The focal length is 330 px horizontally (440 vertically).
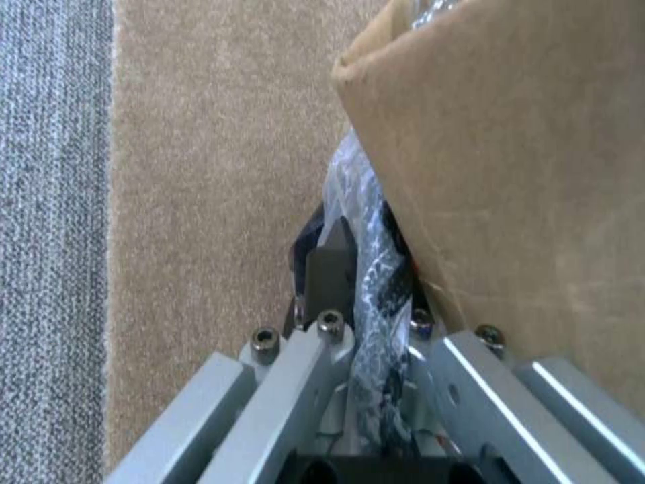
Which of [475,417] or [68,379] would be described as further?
[68,379]

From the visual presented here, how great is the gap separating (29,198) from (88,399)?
14.2 centimetres

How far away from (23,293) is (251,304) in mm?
188

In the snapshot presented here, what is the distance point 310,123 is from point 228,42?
0.374 feet

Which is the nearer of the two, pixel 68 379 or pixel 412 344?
pixel 412 344

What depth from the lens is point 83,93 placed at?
0.31 metres

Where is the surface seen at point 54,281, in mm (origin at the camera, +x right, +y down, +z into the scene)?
(-229, 25, 278)

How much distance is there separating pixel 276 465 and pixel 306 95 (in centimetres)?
36.0

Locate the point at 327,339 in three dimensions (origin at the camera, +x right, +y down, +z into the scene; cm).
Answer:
(0.2, 2.1, 9.7)

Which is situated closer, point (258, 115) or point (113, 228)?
point (113, 228)

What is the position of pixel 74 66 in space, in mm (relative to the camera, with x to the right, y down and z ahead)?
(-241, -129, 315)

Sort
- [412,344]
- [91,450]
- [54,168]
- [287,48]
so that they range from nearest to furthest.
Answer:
[412,344], [91,450], [54,168], [287,48]

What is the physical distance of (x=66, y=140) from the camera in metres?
0.30

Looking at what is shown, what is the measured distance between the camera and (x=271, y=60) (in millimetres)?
381

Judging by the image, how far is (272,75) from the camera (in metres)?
0.38

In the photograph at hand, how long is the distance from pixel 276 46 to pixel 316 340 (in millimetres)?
358

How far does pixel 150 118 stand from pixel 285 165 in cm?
13.9

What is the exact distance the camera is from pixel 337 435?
97 millimetres

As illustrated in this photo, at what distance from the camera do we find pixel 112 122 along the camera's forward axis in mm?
314

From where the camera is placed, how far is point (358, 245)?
0.12 m

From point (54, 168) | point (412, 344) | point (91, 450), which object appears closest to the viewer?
point (412, 344)

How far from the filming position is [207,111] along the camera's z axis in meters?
0.34

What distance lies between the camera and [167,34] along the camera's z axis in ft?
1.14
